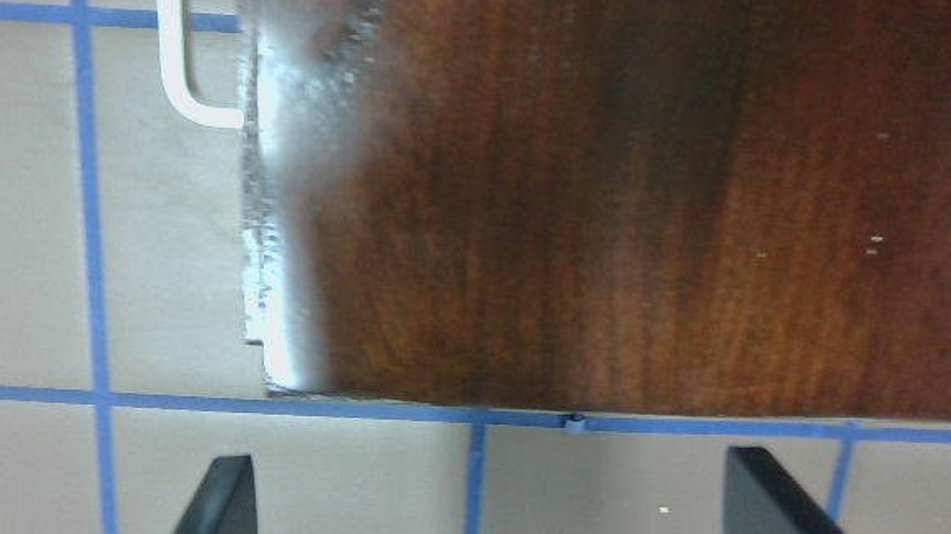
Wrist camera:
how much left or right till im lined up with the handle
103 mm to the left.
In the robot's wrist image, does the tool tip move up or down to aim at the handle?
Up.
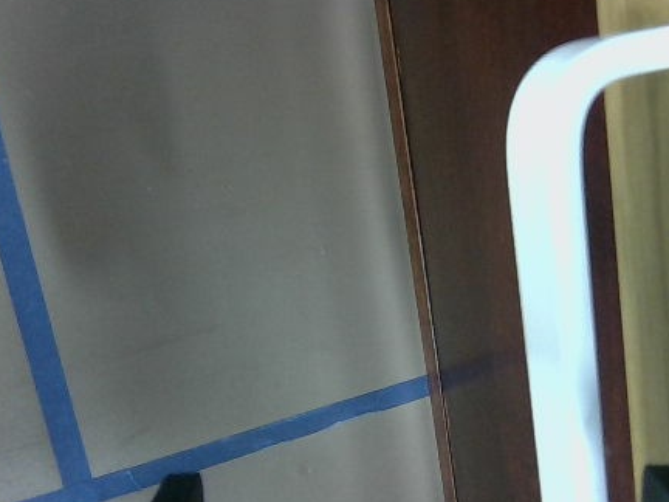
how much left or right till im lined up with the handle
21 mm to the right.
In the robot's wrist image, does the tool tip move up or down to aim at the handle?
Up.
